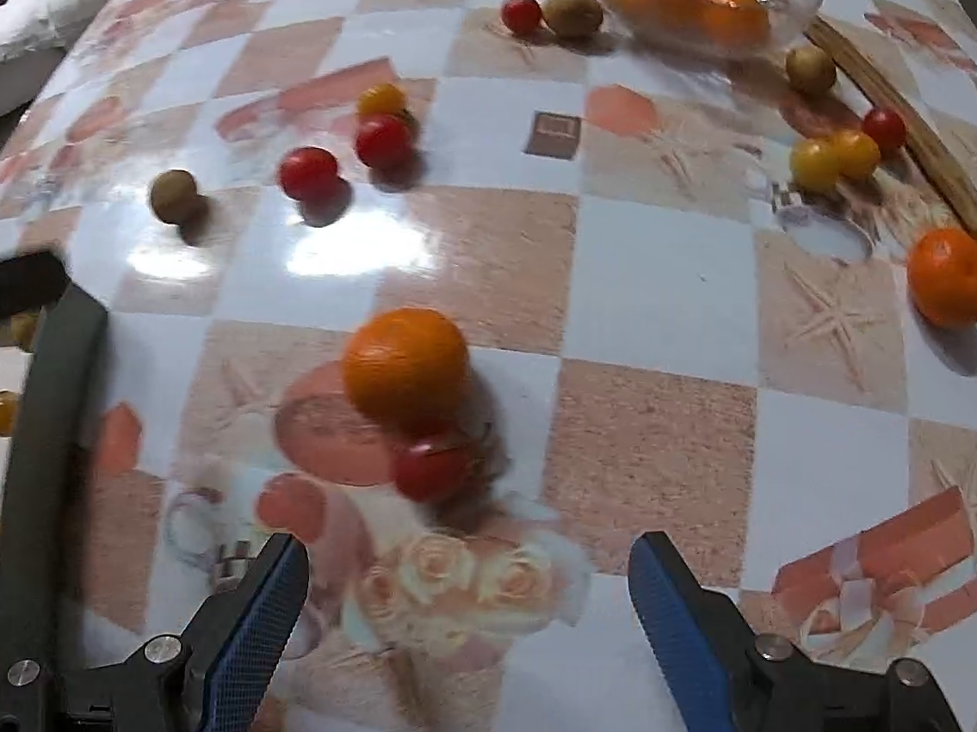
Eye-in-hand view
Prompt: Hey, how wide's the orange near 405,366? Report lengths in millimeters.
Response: It's about 35 mm across.

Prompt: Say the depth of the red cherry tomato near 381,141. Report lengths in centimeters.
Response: Approximately 18 cm.

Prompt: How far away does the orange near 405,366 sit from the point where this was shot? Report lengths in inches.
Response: The orange near 405,366 sits about 5 in away.

